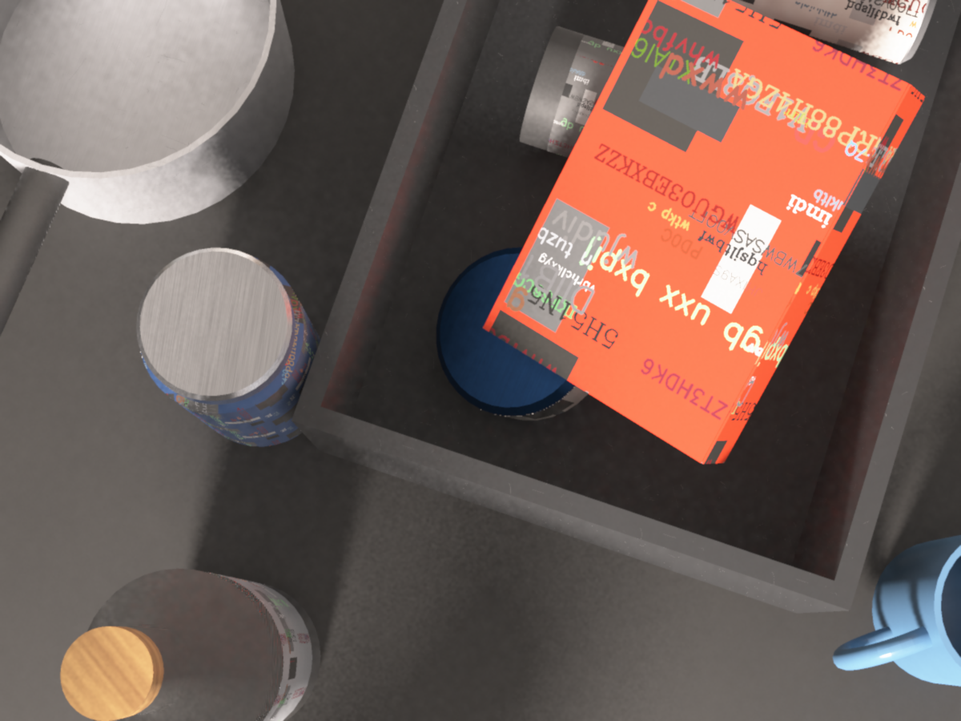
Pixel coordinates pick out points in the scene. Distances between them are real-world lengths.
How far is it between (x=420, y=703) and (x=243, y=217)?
0.272m

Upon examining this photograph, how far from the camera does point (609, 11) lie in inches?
33.93

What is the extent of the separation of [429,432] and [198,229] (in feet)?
0.544

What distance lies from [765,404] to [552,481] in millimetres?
119

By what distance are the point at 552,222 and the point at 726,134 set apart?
9.2 centimetres

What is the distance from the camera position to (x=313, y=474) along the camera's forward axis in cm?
82.3

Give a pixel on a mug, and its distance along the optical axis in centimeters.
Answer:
(914, 615), 73.0 centimeters

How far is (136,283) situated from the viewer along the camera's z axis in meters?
0.840

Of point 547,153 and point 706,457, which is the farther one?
point 547,153

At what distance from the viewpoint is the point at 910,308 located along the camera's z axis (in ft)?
2.384

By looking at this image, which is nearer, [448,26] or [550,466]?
[448,26]

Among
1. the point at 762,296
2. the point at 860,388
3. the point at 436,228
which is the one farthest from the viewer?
the point at 436,228

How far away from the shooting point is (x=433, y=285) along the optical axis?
0.837 m

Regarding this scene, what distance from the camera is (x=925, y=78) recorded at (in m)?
0.855

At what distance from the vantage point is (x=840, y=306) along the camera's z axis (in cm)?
83.4

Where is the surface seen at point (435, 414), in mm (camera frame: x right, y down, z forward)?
(-24, 28, 825)

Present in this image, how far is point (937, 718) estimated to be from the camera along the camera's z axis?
80.1cm

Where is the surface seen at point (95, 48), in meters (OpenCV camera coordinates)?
(-0.209, -0.169, 0.858)

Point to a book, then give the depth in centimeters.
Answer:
(701, 217), 71.0 centimeters
